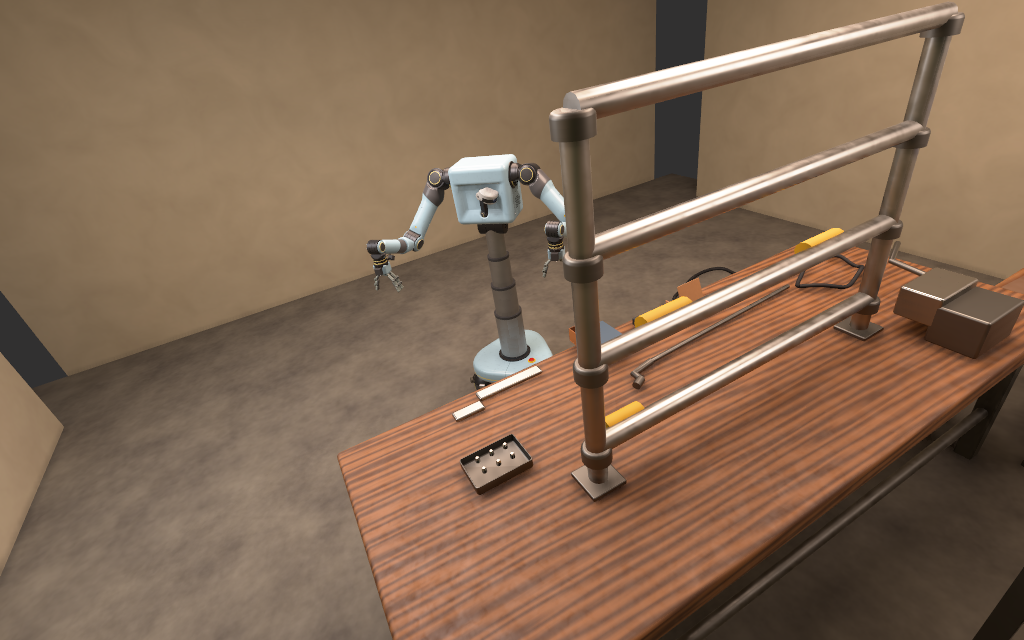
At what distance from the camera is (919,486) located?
7.108 feet

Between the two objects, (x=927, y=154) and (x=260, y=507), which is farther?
(x=927, y=154)

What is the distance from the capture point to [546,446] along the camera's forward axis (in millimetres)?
1612

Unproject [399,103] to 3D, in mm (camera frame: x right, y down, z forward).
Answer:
(-1030, -1982, 4456)

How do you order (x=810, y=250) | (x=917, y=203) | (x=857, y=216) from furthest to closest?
(x=857, y=216) → (x=917, y=203) → (x=810, y=250)

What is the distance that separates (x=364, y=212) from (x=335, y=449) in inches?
101.92

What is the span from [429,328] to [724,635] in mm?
2797

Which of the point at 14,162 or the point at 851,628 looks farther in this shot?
the point at 14,162

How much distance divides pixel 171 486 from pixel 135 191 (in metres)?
2.405

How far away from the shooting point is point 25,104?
333.1cm

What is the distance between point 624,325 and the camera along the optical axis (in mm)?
2145

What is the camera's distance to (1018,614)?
1.402 metres

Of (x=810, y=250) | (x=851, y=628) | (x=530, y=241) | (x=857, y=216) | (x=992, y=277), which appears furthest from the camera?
(x=530, y=241)

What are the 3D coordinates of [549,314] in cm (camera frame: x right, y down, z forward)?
(29.6, -4.3, 383.9)

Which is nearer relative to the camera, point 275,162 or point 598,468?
point 598,468

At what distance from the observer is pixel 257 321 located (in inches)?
175.43

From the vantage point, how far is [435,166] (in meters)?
4.852

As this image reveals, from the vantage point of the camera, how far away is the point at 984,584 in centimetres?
180.1

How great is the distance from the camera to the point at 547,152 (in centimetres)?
538.2

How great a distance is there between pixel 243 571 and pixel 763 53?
2.807 m

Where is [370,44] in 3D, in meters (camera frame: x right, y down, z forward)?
(-1.208, -2.352, 4.156)

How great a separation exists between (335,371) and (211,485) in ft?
3.504

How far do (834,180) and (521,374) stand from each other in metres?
3.772
